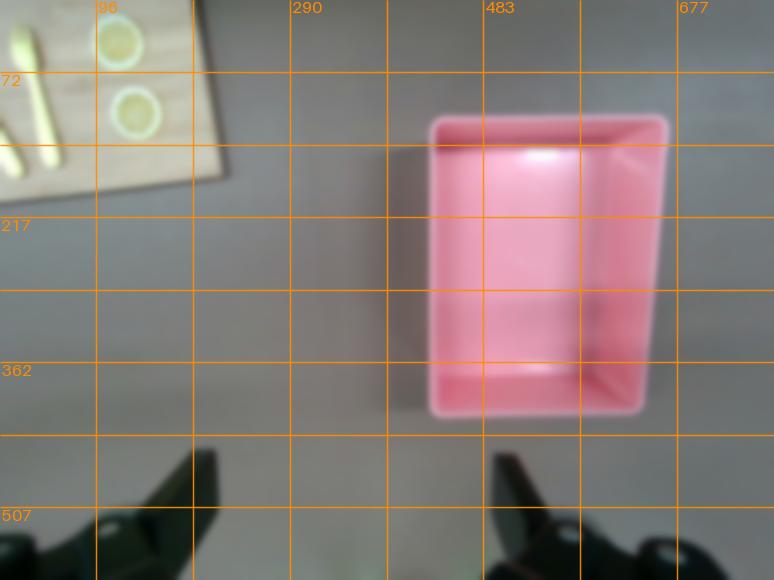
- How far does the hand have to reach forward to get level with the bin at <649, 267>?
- around 33.9 cm
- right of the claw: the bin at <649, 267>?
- yes
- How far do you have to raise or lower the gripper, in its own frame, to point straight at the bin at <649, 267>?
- 4.7 cm up
